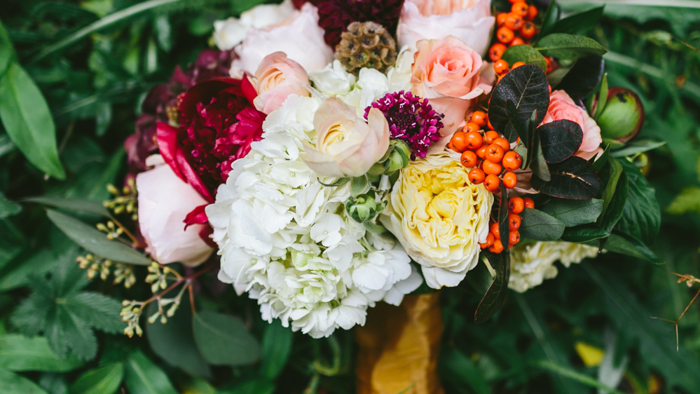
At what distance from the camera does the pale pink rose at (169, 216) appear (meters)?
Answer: 0.364
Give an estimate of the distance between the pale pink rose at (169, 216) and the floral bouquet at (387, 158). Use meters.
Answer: 0.136
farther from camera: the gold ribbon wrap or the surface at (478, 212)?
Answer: gold ribbon wrap
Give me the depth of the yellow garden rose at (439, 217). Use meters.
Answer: 0.319
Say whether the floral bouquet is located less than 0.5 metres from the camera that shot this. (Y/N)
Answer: Y
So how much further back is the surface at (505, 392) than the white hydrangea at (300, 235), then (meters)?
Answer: 0.209
